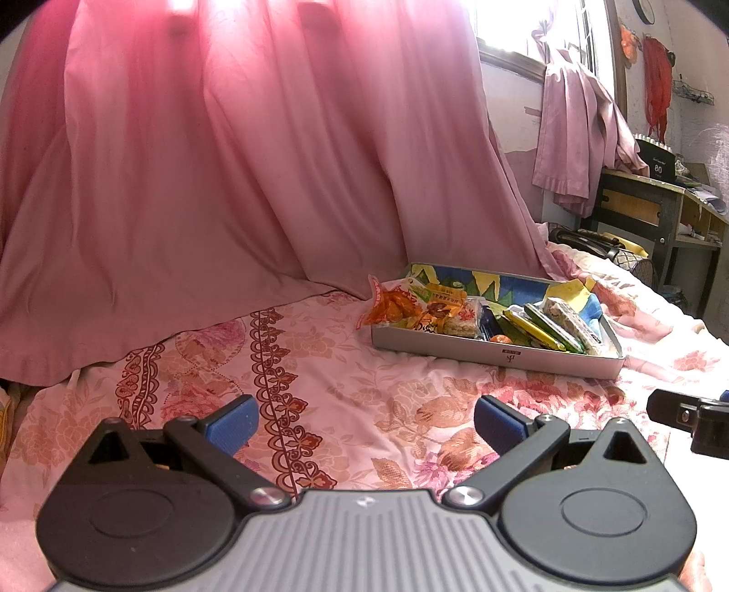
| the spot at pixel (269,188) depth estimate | 508 mm |
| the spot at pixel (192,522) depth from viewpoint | 48 mm |
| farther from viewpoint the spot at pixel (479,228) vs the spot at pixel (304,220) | the spot at pixel (479,228) |
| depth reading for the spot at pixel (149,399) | 318 mm |
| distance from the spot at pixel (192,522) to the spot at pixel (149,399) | 349 mm |
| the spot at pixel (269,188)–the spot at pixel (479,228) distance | 431 mm |
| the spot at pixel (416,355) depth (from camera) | 426 mm |
